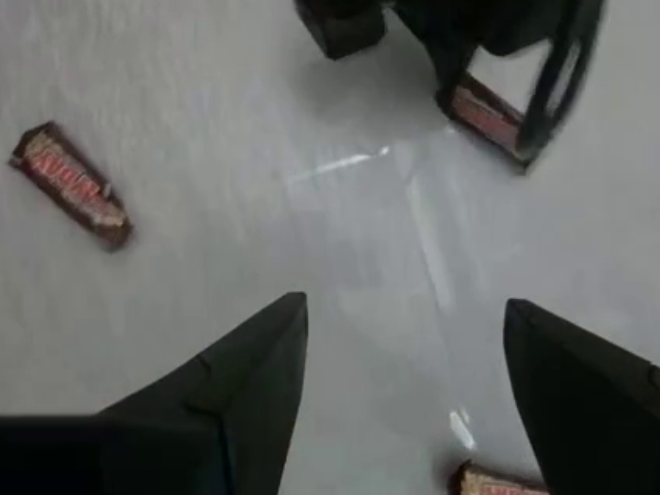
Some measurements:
- Give an estimate of the overall length of the dark brown candy bar seen at [47, 157]. I need it in centimetres. Digits only.
= 8.8
- How wide must the gripper open to fit around the dark brown candy bar seen at [47, 157]? I need it in centimetres. Digits only.
= 3.0
- I'd like the distance from the camera to the dark brown candy bar seen at [47, 157]. I need it in centimetres. Digits only.
= 30.4
